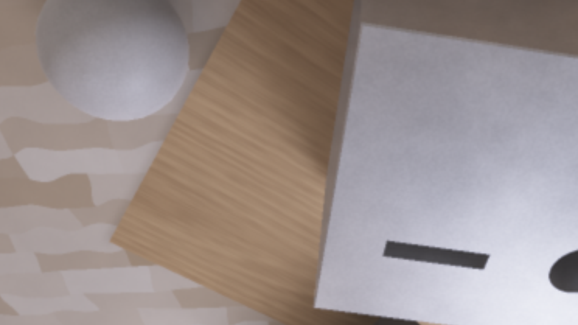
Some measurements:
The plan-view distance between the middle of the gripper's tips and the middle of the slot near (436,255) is 3 cm.
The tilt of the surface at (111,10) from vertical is 37°.
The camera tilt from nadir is 33°.
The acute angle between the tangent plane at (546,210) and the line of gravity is 90°.
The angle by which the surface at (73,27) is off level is 36°.
